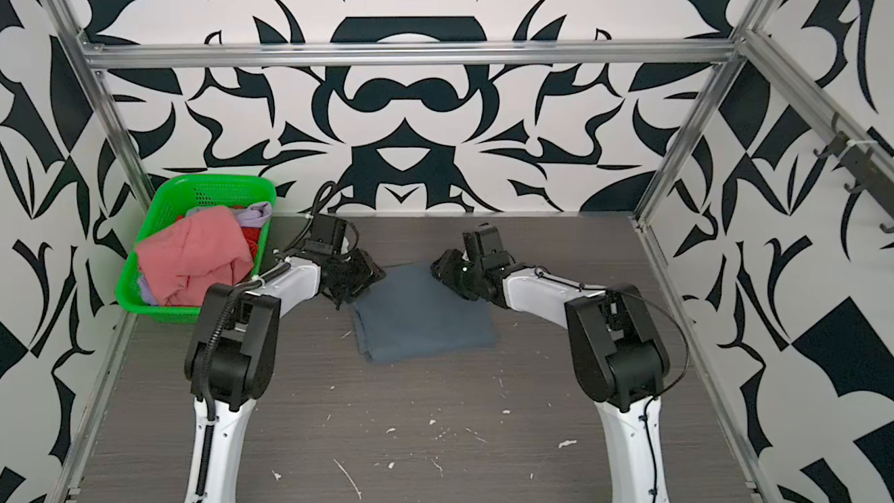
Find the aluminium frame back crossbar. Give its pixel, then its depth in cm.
(585, 47), 97.9 cm
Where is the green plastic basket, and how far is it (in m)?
(178, 194), 1.177 m
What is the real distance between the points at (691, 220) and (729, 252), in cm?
13.2
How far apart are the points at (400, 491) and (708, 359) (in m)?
0.690
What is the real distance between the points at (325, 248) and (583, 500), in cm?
59.0
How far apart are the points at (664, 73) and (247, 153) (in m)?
0.877
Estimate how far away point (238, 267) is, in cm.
98.6
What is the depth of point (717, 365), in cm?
102.3
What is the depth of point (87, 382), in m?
1.014
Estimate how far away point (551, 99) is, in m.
1.051
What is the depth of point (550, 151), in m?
1.148
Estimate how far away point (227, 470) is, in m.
0.636
